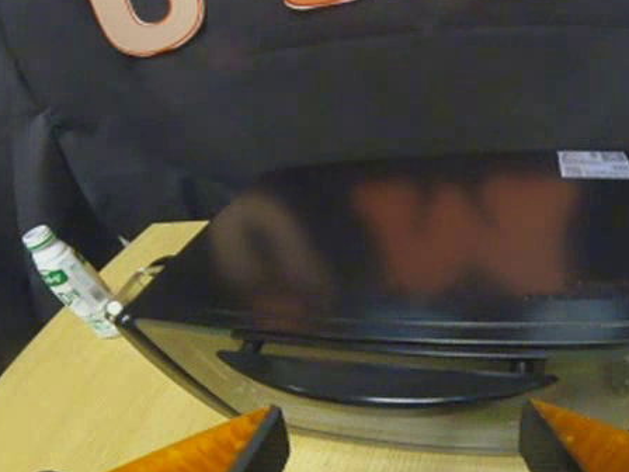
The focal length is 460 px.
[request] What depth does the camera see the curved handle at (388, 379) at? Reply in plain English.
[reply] It's about 186 mm away.
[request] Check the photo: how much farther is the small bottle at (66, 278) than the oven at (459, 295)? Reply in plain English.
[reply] That's about 328 mm.
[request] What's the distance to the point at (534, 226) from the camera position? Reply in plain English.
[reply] The depth is 232 mm.
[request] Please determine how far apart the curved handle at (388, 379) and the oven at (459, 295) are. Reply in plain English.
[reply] roughly 54 mm
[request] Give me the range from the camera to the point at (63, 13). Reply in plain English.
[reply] Around 758 mm.
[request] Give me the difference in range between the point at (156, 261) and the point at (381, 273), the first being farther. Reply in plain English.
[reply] It's 518 mm deeper.
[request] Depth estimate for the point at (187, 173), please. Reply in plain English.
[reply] I'd estimate 917 mm.
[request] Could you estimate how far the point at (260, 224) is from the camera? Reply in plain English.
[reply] About 325 mm.
